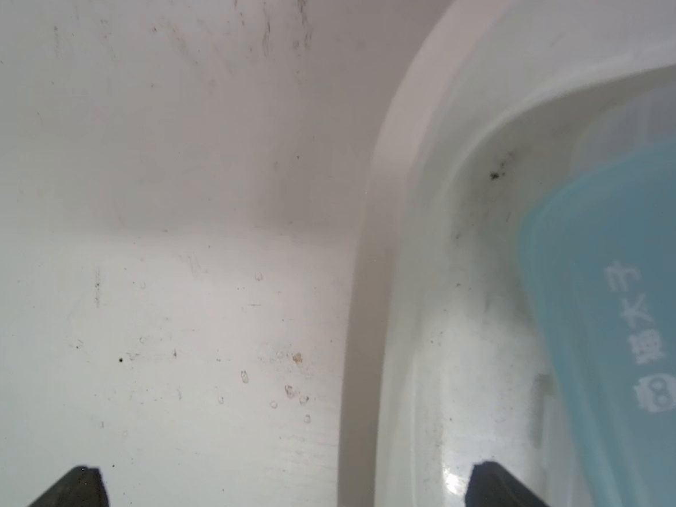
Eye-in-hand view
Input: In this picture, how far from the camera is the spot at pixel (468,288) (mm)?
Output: 156 millimeters.
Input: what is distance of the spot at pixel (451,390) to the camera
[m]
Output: 0.159 meters.
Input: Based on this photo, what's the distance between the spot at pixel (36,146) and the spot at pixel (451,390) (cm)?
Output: 22.5 centimeters.
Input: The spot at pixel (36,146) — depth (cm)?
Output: 18.2 centimeters.
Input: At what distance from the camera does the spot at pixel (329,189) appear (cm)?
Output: 16.1 centimeters.
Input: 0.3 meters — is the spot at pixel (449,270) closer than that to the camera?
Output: Yes.
